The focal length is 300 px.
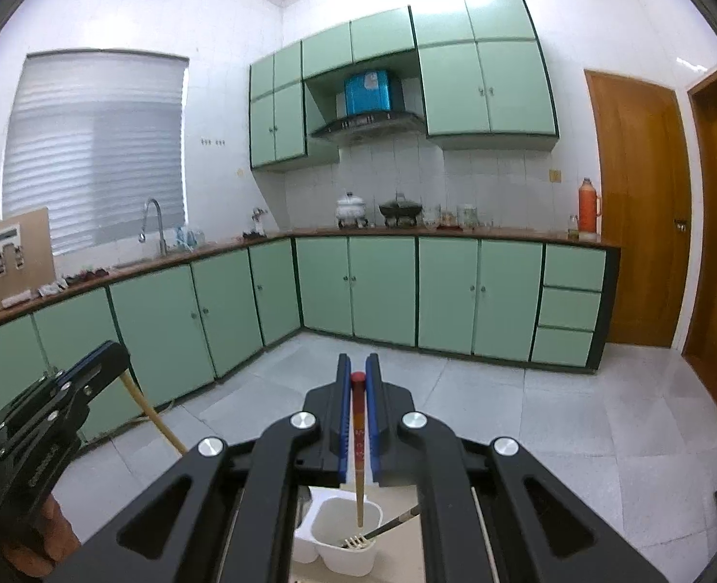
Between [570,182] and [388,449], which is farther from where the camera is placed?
[570,182]

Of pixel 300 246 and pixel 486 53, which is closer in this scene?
pixel 486 53

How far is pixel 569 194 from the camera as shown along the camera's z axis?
1.565m

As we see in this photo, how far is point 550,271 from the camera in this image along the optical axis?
1335 millimetres

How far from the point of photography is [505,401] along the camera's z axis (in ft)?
4.296

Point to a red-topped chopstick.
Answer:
(358, 438)

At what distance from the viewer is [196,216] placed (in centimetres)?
194.0

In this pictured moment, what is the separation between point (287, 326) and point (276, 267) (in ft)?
1.502

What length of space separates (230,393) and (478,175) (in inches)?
84.80

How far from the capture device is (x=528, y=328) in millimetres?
1474

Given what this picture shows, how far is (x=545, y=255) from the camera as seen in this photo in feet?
4.359

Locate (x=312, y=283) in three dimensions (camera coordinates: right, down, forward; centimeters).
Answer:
(-34.1, -6.1, 217.0)

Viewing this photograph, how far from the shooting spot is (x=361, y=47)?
1531 mm

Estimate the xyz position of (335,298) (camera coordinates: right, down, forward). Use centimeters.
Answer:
(-16.1, 4.8, 210.0)

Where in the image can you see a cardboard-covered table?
(404, 578)

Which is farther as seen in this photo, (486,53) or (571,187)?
(571,187)

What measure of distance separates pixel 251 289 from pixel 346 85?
1.644 metres

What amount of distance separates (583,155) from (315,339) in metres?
2.388

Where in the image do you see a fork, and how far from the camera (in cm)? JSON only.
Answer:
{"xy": [356, 541], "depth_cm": 23.0}

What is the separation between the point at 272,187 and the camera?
2570mm
